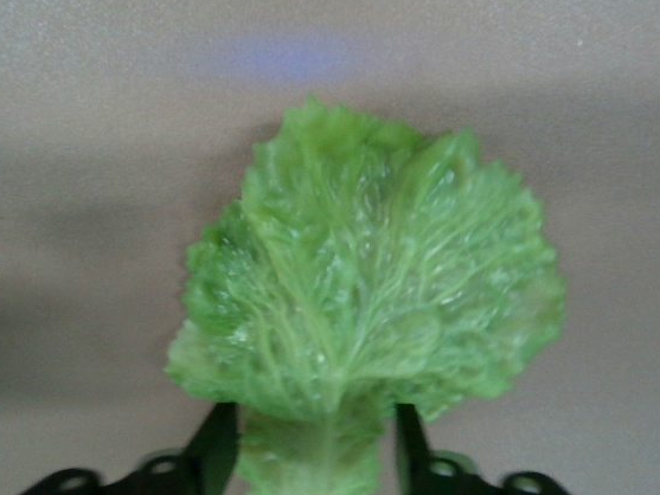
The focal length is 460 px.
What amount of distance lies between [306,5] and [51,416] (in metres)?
0.164

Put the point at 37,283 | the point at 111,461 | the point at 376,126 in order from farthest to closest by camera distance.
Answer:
the point at 111,461
the point at 37,283
the point at 376,126

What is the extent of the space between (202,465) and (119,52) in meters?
0.112

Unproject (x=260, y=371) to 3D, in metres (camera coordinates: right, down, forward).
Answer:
(-0.020, 0.036, 0.134)

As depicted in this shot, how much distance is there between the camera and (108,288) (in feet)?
0.490

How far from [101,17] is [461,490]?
0.147m

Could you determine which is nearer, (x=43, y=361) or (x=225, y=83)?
(x=225, y=83)

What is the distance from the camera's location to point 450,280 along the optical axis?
12.7 cm

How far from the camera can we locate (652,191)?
14.0 cm

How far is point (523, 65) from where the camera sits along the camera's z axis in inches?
4.97

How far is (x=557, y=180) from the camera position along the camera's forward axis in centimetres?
13.8

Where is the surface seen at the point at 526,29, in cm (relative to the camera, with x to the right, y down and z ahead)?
(5.3, -5.9, 12.3)

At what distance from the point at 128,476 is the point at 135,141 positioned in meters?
0.089

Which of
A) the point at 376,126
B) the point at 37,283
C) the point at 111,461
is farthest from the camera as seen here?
the point at 111,461

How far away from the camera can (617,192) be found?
0.140m

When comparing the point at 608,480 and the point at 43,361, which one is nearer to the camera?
the point at 43,361

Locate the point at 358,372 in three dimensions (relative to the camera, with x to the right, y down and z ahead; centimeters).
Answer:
(0.8, 3.6, 13.1)

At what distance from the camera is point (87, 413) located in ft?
0.552

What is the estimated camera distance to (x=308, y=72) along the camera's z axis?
126 millimetres

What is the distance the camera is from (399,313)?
0.127 m

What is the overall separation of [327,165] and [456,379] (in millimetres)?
74

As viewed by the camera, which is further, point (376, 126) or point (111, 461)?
point (111, 461)

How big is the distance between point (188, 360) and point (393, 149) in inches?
3.45
